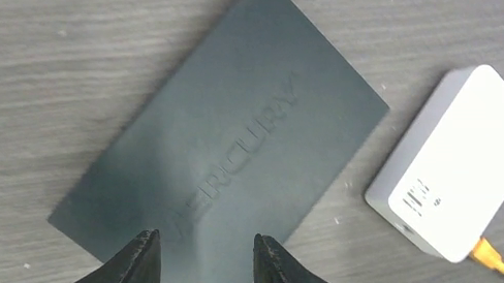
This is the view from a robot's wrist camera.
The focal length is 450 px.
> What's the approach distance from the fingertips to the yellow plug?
Roughly 6.5 centimeters.
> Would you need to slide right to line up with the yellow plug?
yes
